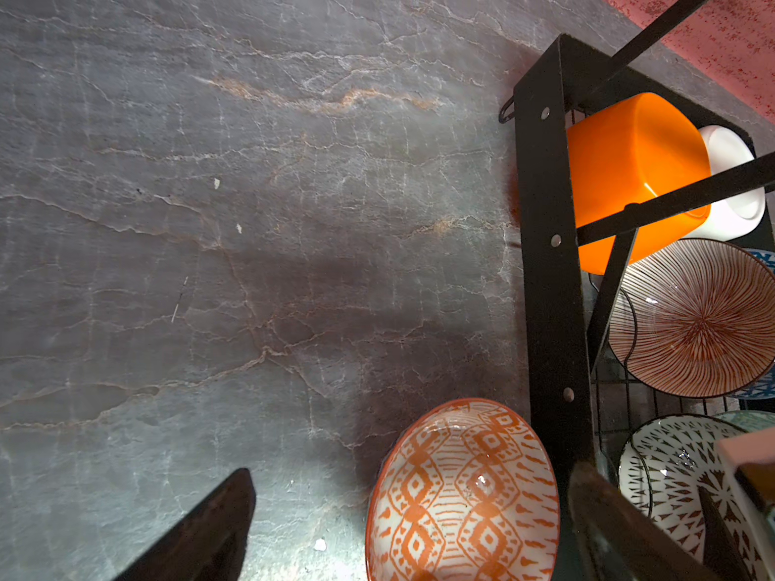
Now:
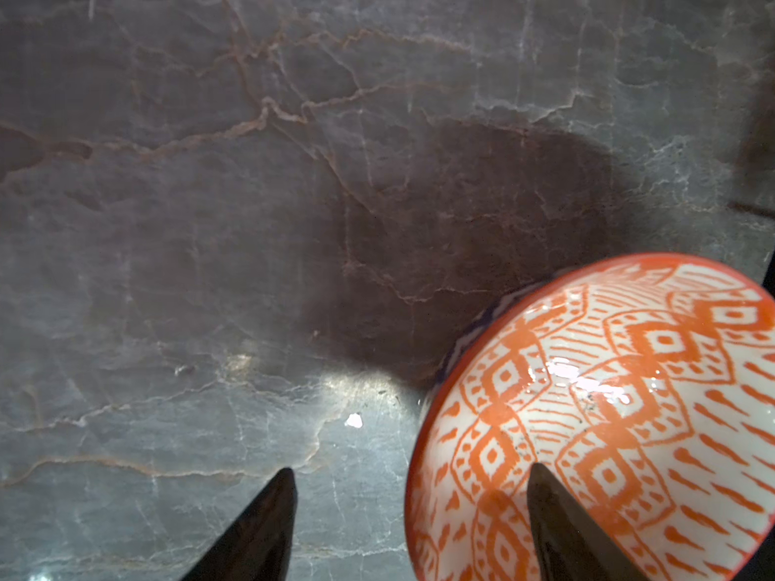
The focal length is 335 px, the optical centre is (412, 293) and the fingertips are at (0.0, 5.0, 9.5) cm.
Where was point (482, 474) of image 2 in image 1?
[411, 559]
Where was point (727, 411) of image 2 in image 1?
[526, 472]
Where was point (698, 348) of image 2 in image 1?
[504, 440]
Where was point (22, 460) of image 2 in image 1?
out of view
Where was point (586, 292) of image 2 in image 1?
[445, 421]
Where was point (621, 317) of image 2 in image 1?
[468, 432]
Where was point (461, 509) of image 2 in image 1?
out of view
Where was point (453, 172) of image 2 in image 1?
[368, 367]
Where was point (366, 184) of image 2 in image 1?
[321, 382]
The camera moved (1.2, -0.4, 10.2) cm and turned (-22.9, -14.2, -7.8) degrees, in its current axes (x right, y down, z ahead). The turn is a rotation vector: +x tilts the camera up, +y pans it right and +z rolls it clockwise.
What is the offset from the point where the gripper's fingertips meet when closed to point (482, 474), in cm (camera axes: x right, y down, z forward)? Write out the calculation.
Same point in image 1: (411, 559)
Lens distortion: small, but non-square pixels can throw off triangulation
Estimated depth ≈ 12.8 cm
Right of the camera ≈ 2.7 cm
Down from the camera ≈ 6.5 cm
Offset = (right, down, depth) - fingertips = (2.7, 6.5, 12.8) - (0.0, 5.0, 9.5) = (2.7, 1.5, 3.3) cm
Would closing now pinch that exact spot? no
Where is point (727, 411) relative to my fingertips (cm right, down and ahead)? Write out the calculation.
Same point in image 1: (526, 472)
Lens distortion: small
With the camera's turn undone = (526, 472) rotated by (22.9, 14.2, 7.8) degrees = (590, 352)
Shift in x = 590 - 727 = -137 px
Pixels from centre = 590 - 412 = 178 px
Depth = (focal length × move right - pixels from centre × move ahead) / shift = (335 × 1.2 - 178 × 10.2) / (-137) = (402 - 1815.6) / (-137) = -1413.6 / (-137) = 10.3 cm
Right of the camera ≈ 9.8 cm
Down from the camera ≈ 3.4 cm
Offset = (right, down, depth) - fingertips = (9.8, 3.4, 10.3) - (0.0, 5.0, 9.5) = (9.8, -1.6, 0.8) cm
Would closing now pinch that exact spot? no
